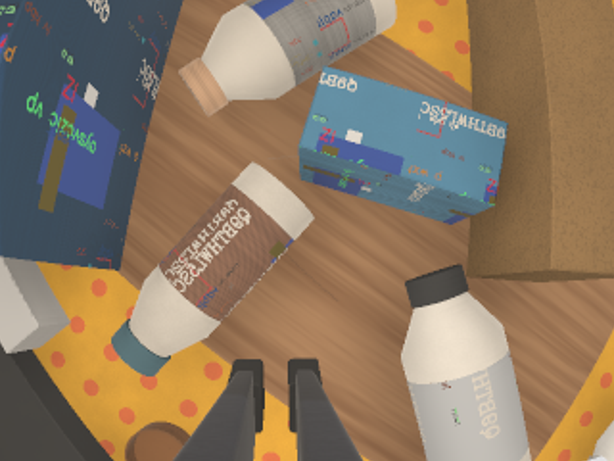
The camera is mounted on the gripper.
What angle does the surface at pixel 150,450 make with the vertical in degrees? 90
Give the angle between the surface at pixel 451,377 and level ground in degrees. 25
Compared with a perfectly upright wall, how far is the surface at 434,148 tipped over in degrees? 90
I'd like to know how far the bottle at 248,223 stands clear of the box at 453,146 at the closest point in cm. 1.4
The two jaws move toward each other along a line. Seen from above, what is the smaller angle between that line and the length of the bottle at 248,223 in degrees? 47
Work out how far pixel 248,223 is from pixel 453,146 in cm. 9.8
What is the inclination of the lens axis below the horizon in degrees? 83
